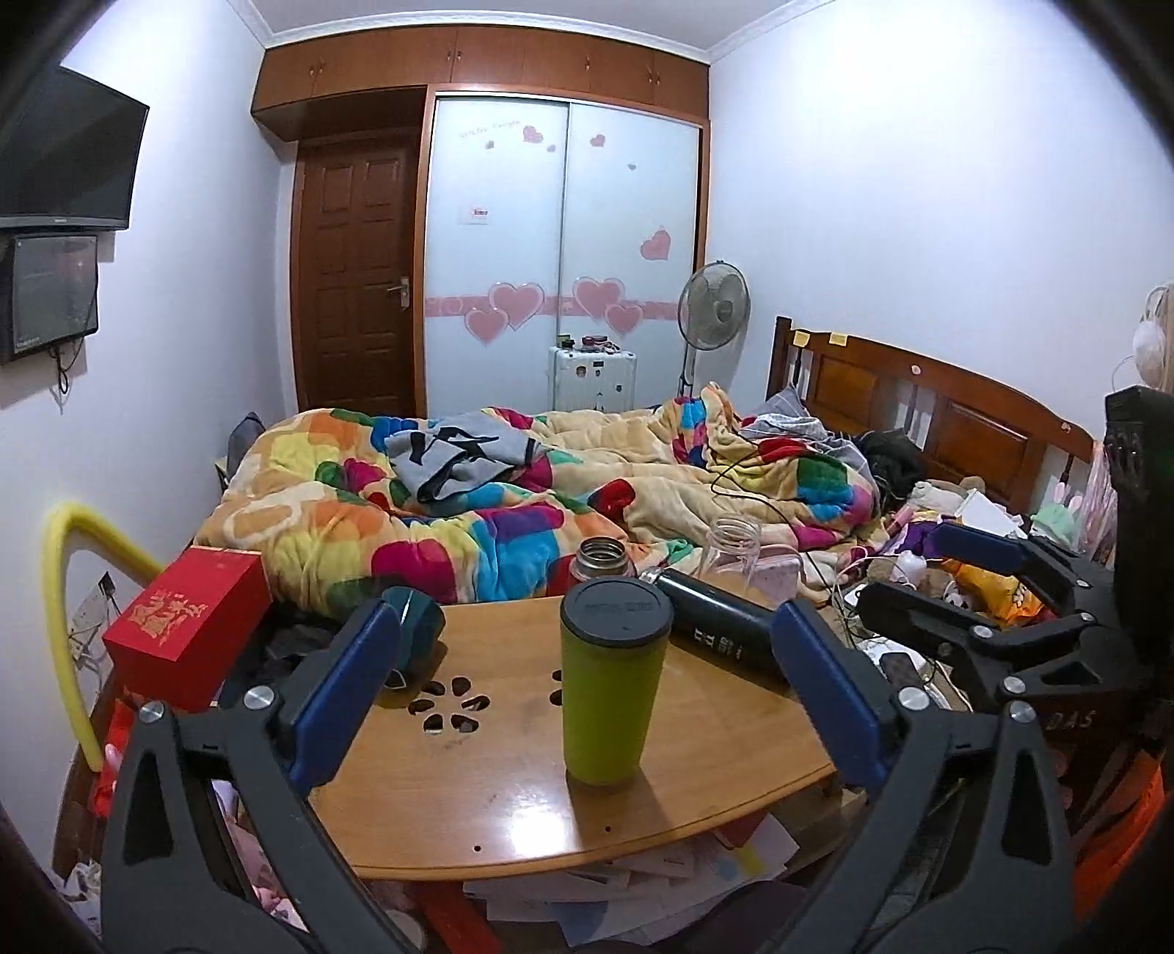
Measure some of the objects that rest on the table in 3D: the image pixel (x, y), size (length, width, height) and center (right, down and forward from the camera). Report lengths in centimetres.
green tumbler: [615, 630]; [6.1, 5.2, 18.3]; [1.3, 16.1, 28.1] cm

